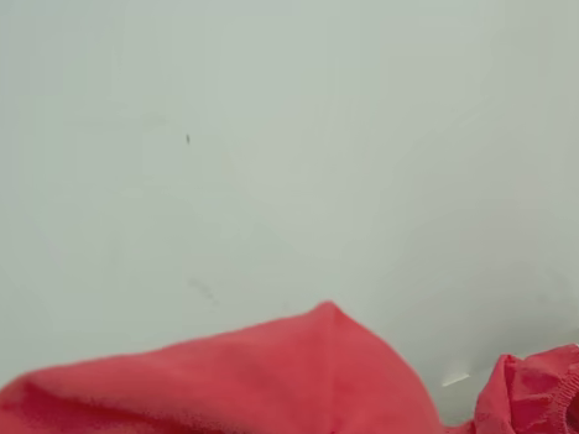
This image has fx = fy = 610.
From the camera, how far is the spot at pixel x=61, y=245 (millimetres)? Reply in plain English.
The range from the camera to the spot at pixel x=61, y=245 is 578 millimetres.
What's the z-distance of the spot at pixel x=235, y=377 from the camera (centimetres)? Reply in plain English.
The estimated depth of the spot at pixel x=235, y=377 from the camera is 9.0 centimetres.
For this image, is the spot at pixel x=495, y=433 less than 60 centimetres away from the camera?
yes
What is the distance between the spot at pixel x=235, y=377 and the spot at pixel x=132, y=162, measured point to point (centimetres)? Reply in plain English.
The distance separating the spot at pixel x=235, y=377 and the spot at pixel x=132, y=162 is roughly 54.9 centimetres.
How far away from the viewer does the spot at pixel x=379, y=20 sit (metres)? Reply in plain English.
The spot at pixel x=379, y=20 has a depth from the camera of 0.805 metres.
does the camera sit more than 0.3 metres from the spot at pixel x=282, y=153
yes
